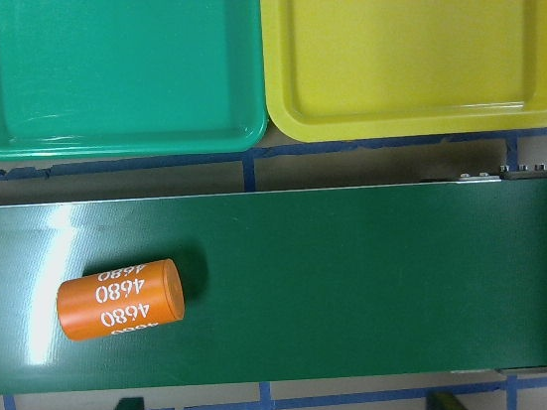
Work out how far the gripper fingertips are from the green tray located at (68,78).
35.3 cm, roughly.

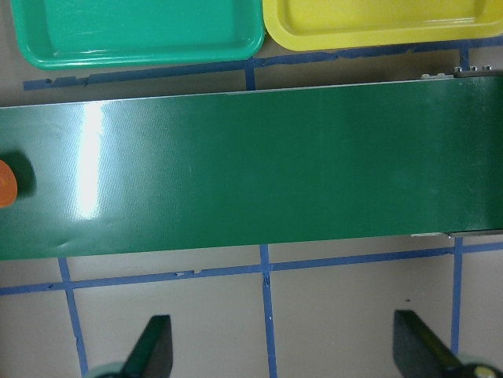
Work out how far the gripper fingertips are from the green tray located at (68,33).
38.1 cm, roughly.

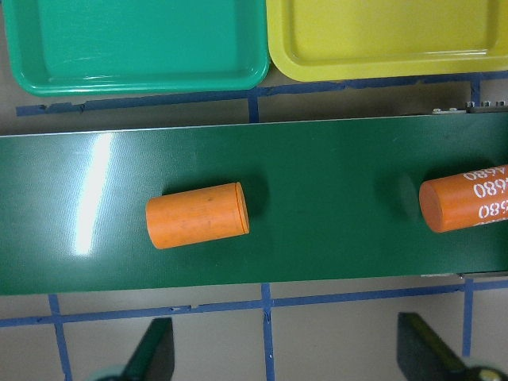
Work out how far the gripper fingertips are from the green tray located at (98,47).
34.4 cm, roughly.

